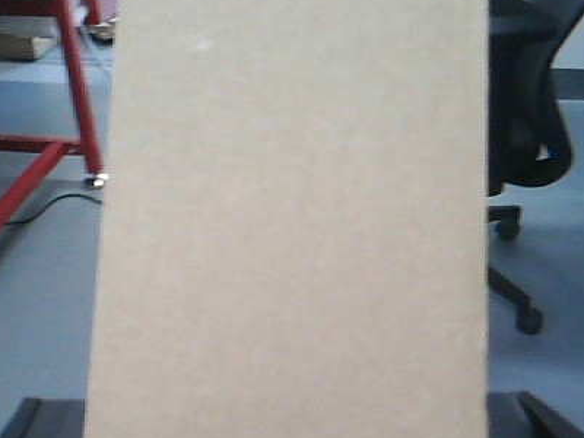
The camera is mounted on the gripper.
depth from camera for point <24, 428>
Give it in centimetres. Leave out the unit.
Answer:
9.0
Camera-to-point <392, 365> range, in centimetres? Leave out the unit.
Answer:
7.8
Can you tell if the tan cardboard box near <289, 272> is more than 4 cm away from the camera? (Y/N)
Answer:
Y.
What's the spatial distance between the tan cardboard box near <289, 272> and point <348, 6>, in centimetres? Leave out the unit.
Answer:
3.3
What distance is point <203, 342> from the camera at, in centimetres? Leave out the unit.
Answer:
7.8
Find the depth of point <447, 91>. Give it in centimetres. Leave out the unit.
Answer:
8.4
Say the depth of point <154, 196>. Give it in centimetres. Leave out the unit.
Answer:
8.1
